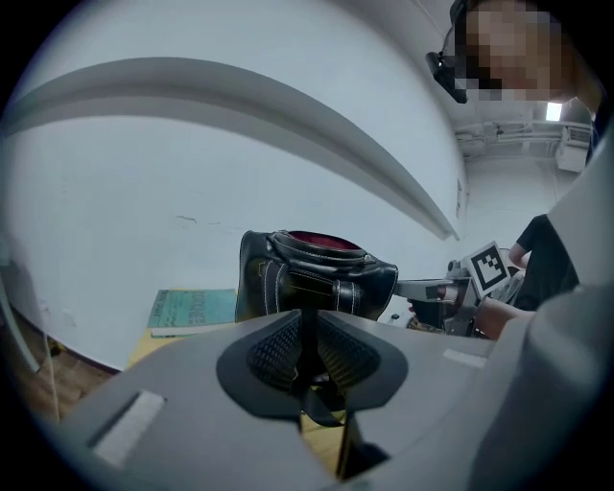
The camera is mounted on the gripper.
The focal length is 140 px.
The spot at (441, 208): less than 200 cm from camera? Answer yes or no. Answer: yes
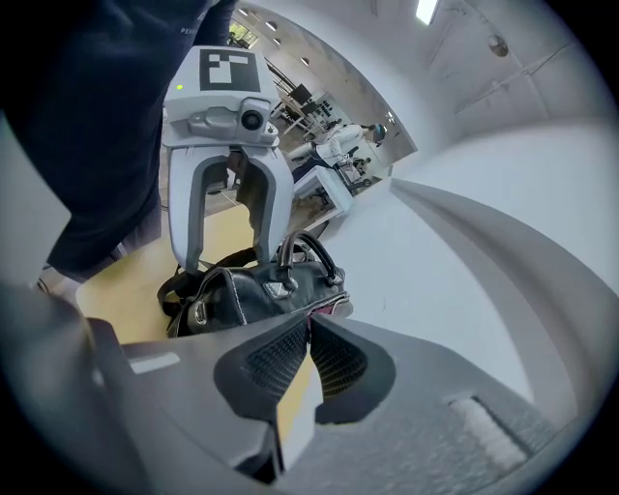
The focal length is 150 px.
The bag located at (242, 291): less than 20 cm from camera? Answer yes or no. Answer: yes
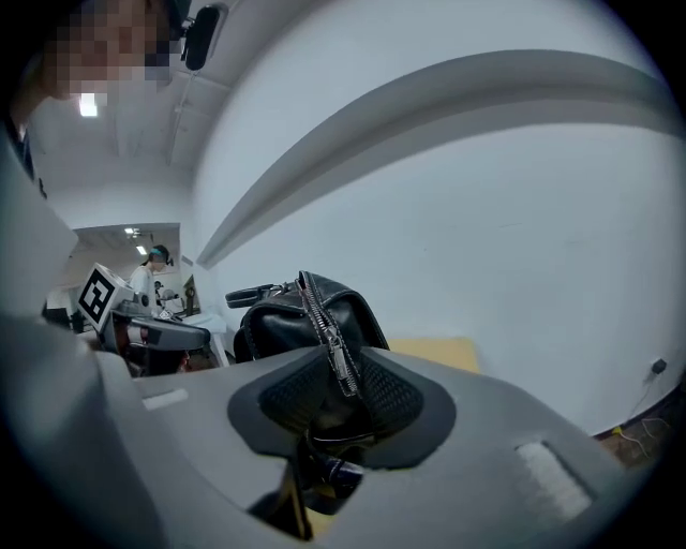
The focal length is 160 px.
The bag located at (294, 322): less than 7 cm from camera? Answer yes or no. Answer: no
